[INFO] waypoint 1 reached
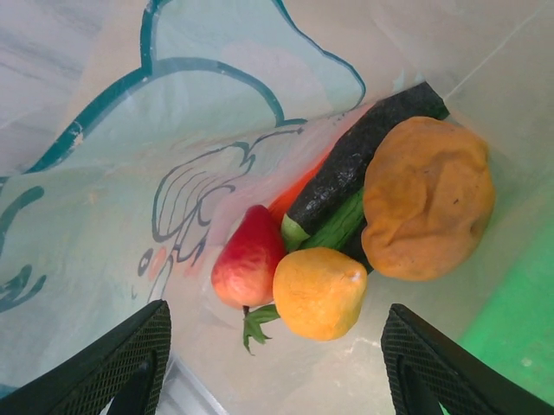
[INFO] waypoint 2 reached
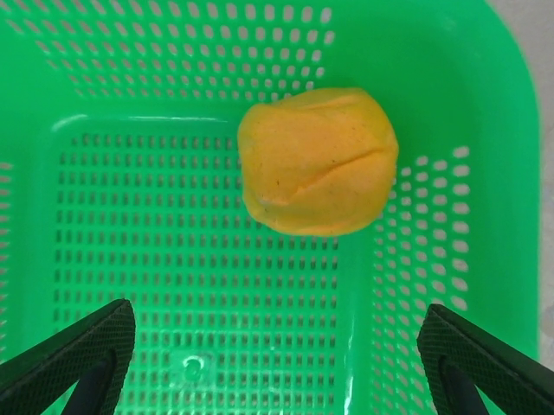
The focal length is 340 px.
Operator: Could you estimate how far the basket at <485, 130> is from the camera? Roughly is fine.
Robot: 122 millimeters.
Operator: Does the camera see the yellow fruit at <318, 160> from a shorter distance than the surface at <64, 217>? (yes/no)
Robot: Yes.
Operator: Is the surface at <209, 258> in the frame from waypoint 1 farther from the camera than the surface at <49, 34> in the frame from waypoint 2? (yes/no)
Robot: Yes.
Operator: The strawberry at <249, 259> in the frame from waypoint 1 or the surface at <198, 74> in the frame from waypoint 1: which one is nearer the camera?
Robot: The strawberry at <249, 259> in the frame from waypoint 1.
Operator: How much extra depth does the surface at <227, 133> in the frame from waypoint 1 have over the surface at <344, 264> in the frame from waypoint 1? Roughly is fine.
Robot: 153 millimeters.
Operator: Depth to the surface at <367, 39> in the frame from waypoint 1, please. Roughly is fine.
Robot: 284 millimeters.
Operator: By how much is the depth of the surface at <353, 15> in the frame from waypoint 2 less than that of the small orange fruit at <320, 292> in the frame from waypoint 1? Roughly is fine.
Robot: 56 millimeters.
